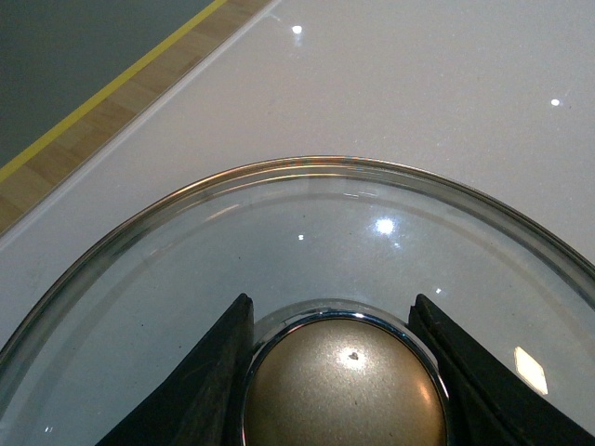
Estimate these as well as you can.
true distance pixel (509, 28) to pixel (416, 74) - 84 millimetres
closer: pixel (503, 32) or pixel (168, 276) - pixel (168, 276)
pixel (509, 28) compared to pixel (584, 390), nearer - pixel (584, 390)
